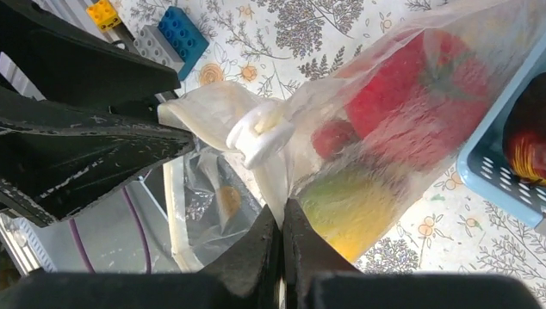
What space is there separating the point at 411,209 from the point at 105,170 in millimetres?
281

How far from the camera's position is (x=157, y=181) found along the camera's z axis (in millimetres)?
538

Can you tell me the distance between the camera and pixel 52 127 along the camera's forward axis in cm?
15.3

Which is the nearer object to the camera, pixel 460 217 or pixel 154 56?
pixel 460 217

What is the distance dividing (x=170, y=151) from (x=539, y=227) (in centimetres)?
23.6

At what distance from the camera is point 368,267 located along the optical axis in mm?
394

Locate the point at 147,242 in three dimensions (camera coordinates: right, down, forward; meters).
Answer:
(-0.190, 0.133, 0.569)

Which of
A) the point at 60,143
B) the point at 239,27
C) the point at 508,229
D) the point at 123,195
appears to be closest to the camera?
the point at 60,143

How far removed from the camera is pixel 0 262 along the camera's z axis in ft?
7.98

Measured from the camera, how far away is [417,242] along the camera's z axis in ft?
1.19

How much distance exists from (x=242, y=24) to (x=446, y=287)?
1.396ft

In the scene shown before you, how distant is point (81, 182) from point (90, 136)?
0.106 feet

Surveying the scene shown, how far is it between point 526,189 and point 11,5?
340 mm

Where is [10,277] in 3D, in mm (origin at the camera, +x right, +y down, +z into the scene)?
(-1694, 797, 2432)

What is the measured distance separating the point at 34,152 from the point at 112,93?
70mm

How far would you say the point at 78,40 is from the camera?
0.652 ft

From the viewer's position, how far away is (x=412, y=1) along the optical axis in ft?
1.08

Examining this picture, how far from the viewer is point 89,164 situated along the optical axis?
0.19 meters

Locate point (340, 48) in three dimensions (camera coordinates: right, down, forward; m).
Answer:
(0.068, -0.106, 0.370)

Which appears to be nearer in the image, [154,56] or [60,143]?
[60,143]

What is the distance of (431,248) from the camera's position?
14.04 inches

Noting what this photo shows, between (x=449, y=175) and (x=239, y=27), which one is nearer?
(x=449, y=175)

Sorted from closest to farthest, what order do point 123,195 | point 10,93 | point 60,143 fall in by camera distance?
point 10,93 < point 60,143 < point 123,195
